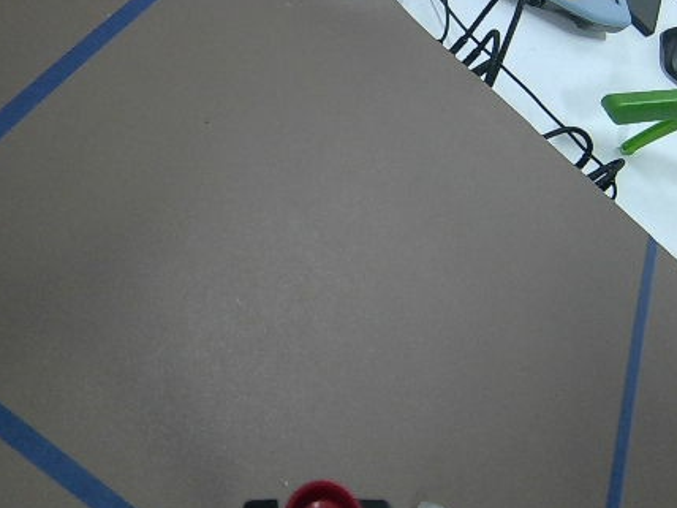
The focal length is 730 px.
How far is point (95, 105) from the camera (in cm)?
37.6
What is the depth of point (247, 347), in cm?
35.4
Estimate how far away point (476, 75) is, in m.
0.61
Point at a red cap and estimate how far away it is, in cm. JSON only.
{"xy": [321, 504], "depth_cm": 16.5}
